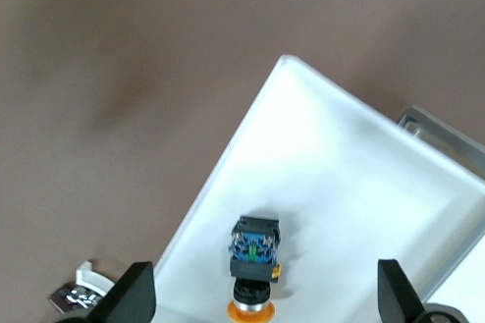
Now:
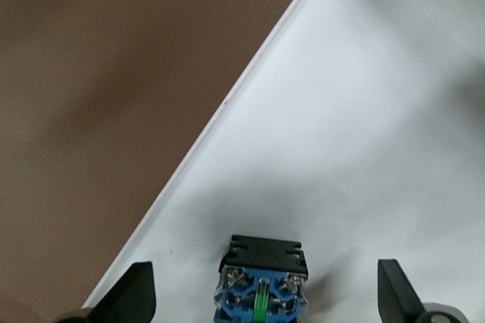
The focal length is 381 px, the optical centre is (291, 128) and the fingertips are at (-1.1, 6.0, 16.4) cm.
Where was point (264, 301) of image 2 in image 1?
[254, 250]
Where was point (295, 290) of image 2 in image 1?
[269, 244]
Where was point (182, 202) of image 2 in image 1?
[212, 198]
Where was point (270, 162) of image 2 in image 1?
[258, 175]
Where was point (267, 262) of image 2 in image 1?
[255, 230]
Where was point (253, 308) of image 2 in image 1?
[248, 254]
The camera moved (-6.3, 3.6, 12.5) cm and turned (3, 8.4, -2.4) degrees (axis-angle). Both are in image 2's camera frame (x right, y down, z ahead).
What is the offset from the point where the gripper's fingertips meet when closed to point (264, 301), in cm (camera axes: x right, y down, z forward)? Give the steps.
In image 1: (254, 250)
Lens distortion: small
With the camera's turn undone = (254, 250) rotated by (-3, -8.4, 2.4) degrees = (189, 273)
Parallax in x = 189 - 264 = -75 px
Pixels from centre = 189 - 291 = -102 px
Depth = (focal length · move right - pixels from centre · move ahead) / parallax = (381 · (-6.3) - (-102) · 12.5) / (-75) = (-2400.3 - (-1275)) / (-75) = -1125.3 / (-75) = 15.0 cm
Right of the camera = (x - centre x) · depth / focal length = (264 - 291) · 15.0 / 381 = -1.1 cm
Down from the camera = (y - centre y) · depth / focal length = (301 - 128) · 15.0 / 381 = 6.8 cm
Offset = (right, down, depth) - fingertips = (-1.1, 6.8, 15.0) - (-1.1, 6.0, 16.4) = (0.0, 0.8, -1.4) cm
Between the fingers? yes
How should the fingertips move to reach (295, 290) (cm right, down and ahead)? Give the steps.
In image 1: (269, 244)
Lens distortion: small
With the camera's turn undone = (269, 244) rotated by (-3, -8.4, 2.4) degrees = (206, 267)
Parallax in x = 206 - 295 = -89 px
Pixels from centre = 206 - 291 = -85 px
Depth = (focal length · move right - pixels from centre · move ahead) / parallax = (381 · (-6.3) - (-85) · 12.5) / (-89) = (-2400.3 - (-1062.5)) / (-89) = -1337.8 / (-89) = 15.0 cm
Right of the camera = (x - centre x) · depth / focal length = (295 - 291) · 15.0 / 381 = 0.2 cm
Down from the camera = (y - centre y) · depth / focal length = (290 - 128) · 15.0 / 381 = 6.4 cm
Offset = (right, down, depth) - fingertips = (0.2, 6.4, 15.0) - (-1.1, 6.0, 16.4) = (1.3, 0.4, -1.4) cm
Between the fingers? yes
